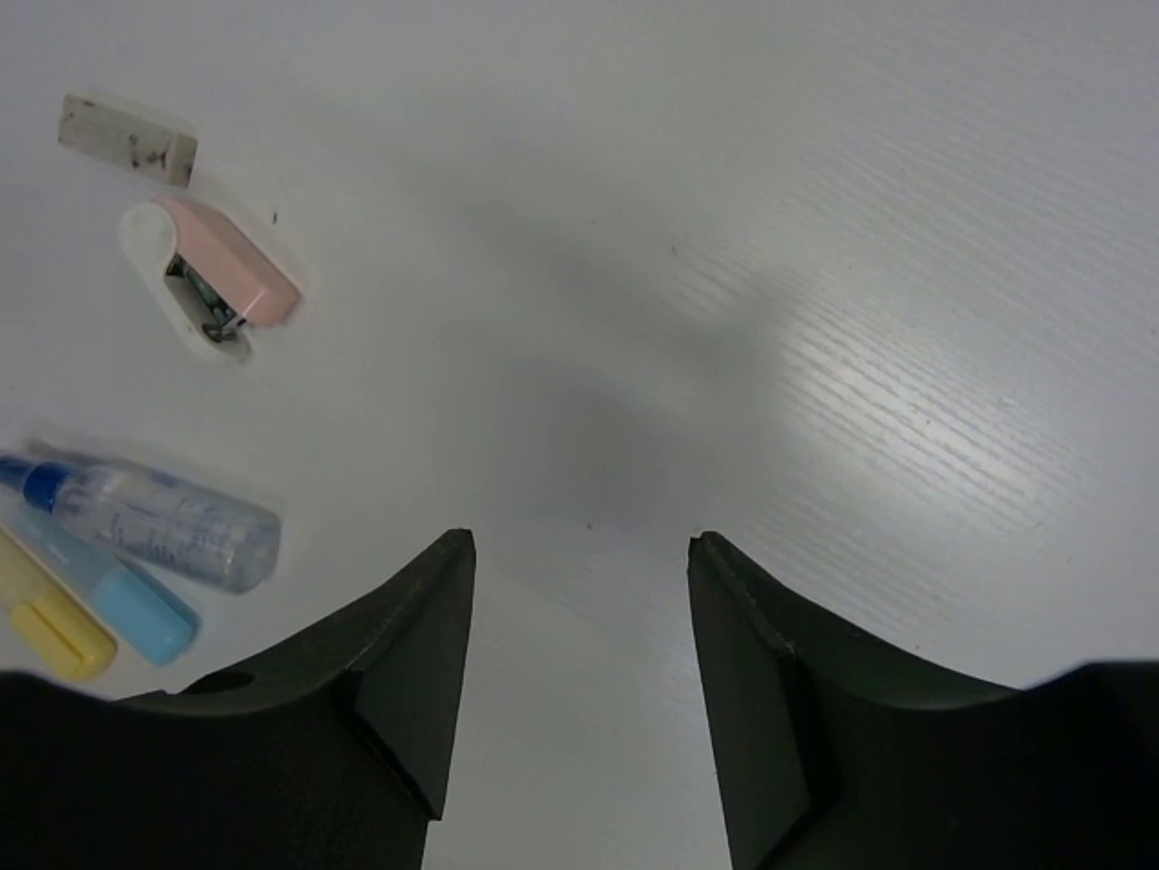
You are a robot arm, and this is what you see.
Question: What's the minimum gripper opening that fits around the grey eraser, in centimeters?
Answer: Somewhere near 2.2 centimeters.

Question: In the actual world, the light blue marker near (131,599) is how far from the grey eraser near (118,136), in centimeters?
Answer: Somewhere around 19.5 centimeters.

